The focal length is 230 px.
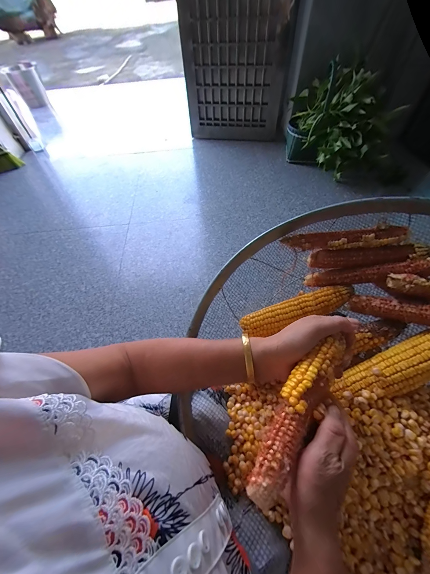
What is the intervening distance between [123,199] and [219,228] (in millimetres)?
579

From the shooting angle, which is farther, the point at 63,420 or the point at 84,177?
the point at 84,177

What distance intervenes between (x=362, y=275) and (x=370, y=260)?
0.026m

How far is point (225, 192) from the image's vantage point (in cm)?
128.9

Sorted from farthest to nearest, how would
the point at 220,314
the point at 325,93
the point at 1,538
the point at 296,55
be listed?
1. the point at 296,55
2. the point at 325,93
3. the point at 220,314
4. the point at 1,538

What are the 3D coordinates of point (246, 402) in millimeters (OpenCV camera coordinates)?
(51, 188, 378)

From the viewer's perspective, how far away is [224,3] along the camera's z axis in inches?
43.97

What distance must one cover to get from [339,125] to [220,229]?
0.784m

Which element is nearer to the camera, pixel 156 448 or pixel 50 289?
pixel 156 448

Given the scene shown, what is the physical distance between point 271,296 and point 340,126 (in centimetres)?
119.4

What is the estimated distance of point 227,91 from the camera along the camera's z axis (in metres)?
1.391

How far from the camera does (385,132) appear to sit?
3.534 feet

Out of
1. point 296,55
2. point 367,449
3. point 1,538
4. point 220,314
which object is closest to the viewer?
point 1,538

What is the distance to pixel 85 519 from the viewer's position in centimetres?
14.7

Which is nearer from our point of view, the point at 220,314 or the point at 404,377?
the point at 404,377

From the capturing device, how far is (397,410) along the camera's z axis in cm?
29.7

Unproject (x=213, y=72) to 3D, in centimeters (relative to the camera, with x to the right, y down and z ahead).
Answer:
(-0.8, -122.4, 133.4)

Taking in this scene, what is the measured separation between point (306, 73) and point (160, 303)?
1.530 meters

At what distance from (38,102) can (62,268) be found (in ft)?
5.513

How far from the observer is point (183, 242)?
1101mm

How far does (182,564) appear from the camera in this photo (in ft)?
0.540

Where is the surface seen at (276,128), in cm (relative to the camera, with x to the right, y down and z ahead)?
(40.1, -103.3, 152.3)

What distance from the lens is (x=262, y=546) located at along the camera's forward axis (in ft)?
0.898
